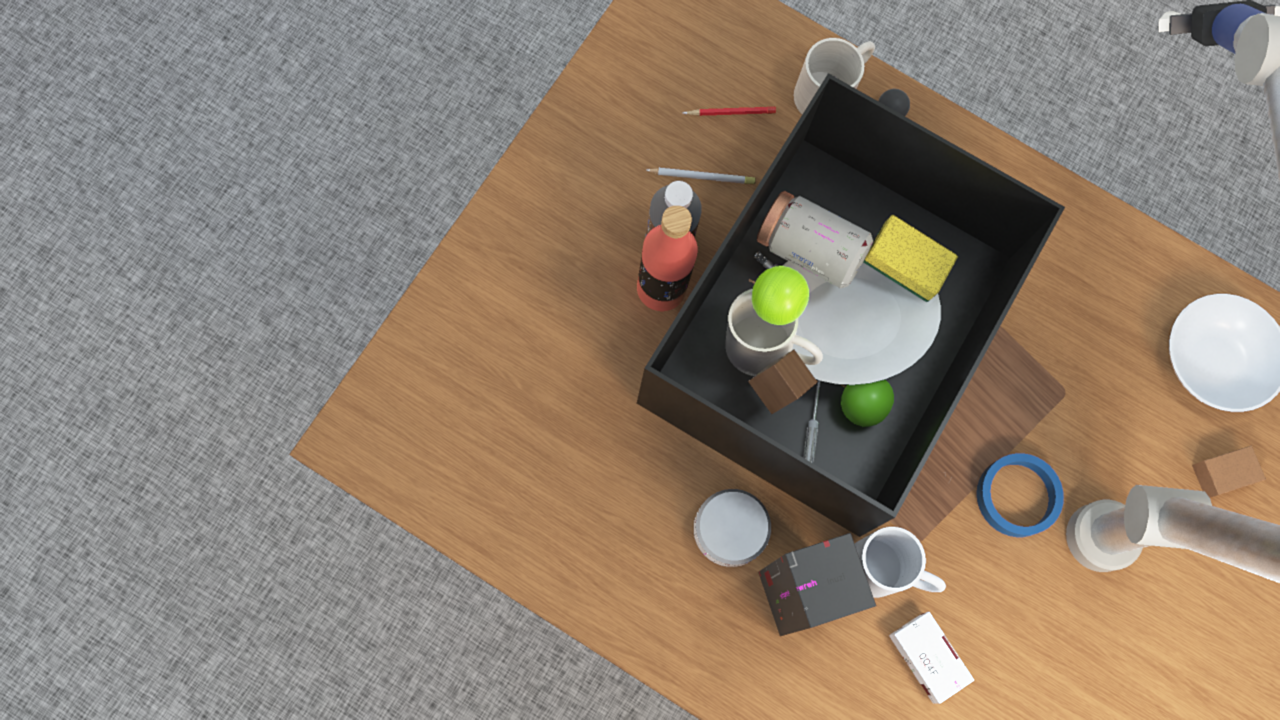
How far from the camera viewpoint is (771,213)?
1462 mm

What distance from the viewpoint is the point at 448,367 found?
1.516 m

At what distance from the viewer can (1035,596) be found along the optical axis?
1484mm

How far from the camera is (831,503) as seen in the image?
4.666 ft

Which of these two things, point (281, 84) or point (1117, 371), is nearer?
point (1117, 371)

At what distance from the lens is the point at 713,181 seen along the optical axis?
5.221ft

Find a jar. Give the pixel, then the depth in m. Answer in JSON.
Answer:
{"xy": [814, 239], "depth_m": 1.449}

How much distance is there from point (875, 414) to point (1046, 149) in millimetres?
1327

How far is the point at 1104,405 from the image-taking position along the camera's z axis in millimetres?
1545

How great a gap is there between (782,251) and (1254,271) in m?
1.492

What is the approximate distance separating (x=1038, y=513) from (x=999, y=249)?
0.322 m

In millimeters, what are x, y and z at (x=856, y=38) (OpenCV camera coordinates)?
(438, -651, 2621)

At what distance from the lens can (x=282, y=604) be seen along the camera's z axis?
2.285 meters

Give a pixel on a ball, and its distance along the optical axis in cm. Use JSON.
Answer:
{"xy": [896, 100], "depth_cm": 158.8}

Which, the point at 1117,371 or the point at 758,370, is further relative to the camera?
the point at 1117,371

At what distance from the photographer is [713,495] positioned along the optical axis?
146.1 centimetres

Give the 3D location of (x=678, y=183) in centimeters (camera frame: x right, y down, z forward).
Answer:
(4.3, -19.5, 143.3)

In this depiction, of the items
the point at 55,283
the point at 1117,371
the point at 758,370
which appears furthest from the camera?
the point at 55,283

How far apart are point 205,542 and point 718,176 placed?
4.120ft
